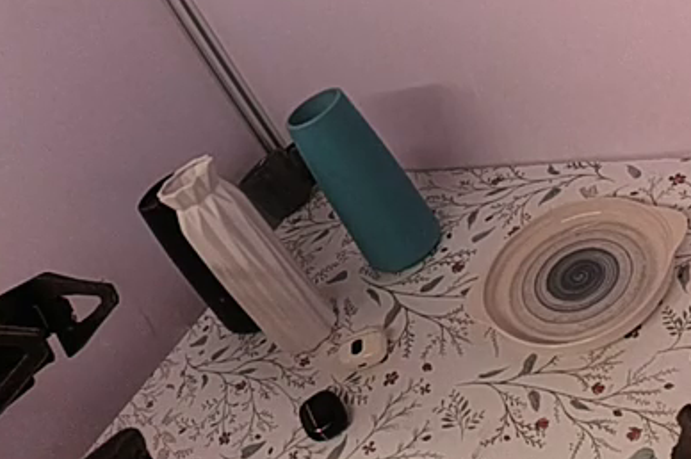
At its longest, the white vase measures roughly 24.5 cm.
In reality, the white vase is 7.5 cm wide.
